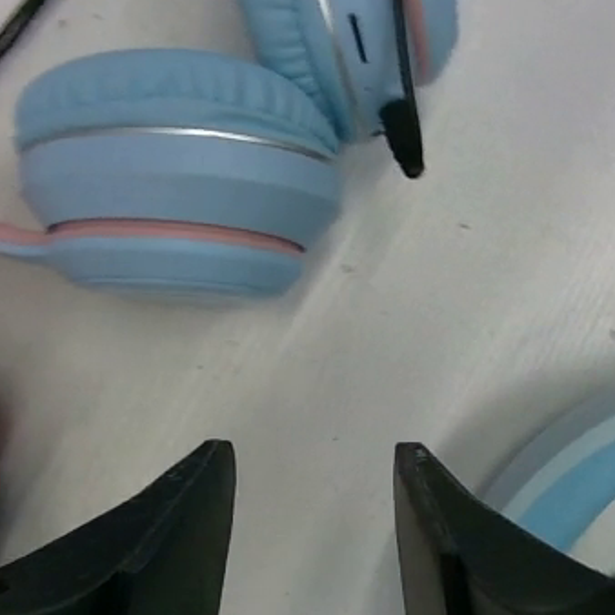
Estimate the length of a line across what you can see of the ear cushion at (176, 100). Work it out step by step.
Real span ≈ 6.7 cm
Opposite edges: (21, 98), (314, 103)
Span in the image = √((314 − 21)² + (103 − 98)²) = 293 px
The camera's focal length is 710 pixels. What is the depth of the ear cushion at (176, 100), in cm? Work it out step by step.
Depth = focal length × real span / span in the image = 710 × 6.7 / 293 = 16.2 cm
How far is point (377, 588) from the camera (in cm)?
23.8
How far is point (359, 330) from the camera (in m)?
0.233
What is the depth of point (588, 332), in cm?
23.7
